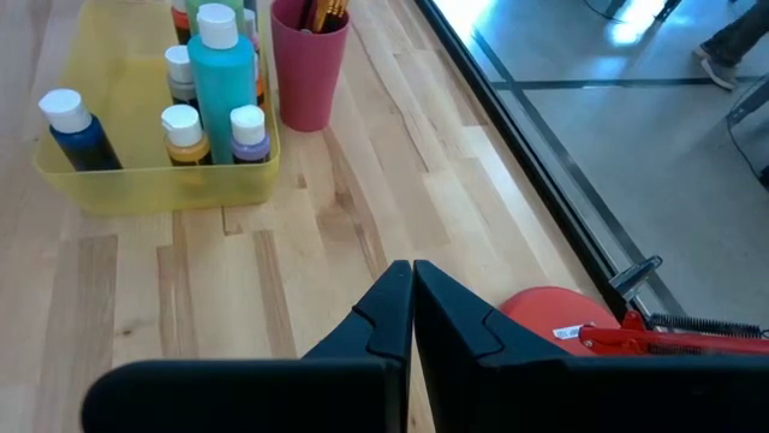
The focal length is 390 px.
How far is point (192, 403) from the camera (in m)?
0.035
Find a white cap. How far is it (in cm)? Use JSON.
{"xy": [63, 107], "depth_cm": 28.6}
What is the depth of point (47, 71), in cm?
43.5
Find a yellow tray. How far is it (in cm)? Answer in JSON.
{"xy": [115, 65], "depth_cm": 45.5}
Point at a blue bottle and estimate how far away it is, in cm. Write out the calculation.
Position in the image: (220, 48)
Endpoints: (197, 87), (254, 76)
Apparent span = sqrt((254 - 197)^2 + (87 - 76)^2) = 58 px
Physical span: about 4.5 cm
Distance = focal length * physical span / apparent span = 390 * 4.5 / 58 = 30.3 cm
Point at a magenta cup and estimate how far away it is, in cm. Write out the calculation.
Position in the image: (308, 53)
Endpoints: (275, 66), (340, 66)
Apparent span = 340 - 275 = 65 px
Physical span: about 6.5 cm
Distance = focal length * physical span / apparent span = 390 * 6.5 / 65 = 39.0 cm
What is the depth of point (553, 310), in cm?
35.5
